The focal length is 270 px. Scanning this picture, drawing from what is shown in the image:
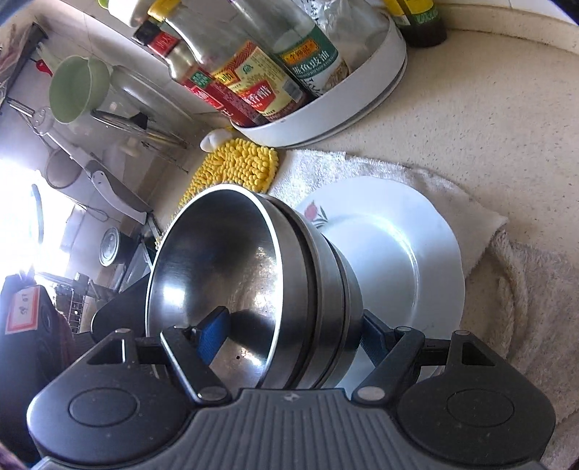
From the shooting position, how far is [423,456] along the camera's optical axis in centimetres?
3.6

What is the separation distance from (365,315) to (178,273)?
0.363 ft

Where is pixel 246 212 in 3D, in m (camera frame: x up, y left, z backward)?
(0.020, 0.022, -0.138)

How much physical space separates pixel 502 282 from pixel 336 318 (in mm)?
118

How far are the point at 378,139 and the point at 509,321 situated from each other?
0.700ft

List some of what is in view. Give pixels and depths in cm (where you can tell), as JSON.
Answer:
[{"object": "white plate", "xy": [398, 253], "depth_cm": 17.5}, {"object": "green cup", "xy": [78, 90]}]

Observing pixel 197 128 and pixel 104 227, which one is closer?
pixel 197 128

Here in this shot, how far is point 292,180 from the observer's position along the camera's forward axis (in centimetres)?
31.8

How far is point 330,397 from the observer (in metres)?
0.056

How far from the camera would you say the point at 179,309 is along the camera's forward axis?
15.4 centimetres

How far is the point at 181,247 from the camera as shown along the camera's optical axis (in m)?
0.154

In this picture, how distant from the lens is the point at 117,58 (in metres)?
0.365

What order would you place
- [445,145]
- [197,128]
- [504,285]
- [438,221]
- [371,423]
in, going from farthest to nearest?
[197,128], [445,145], [438,221], [504,285], [371,423]

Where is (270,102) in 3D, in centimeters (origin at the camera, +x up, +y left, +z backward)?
(16.9, 2.2, -27.8)

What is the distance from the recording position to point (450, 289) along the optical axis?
14.3 cm

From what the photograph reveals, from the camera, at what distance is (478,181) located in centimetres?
17.1

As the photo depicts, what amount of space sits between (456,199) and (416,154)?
0.221ft

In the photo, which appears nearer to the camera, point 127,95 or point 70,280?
point 127,95
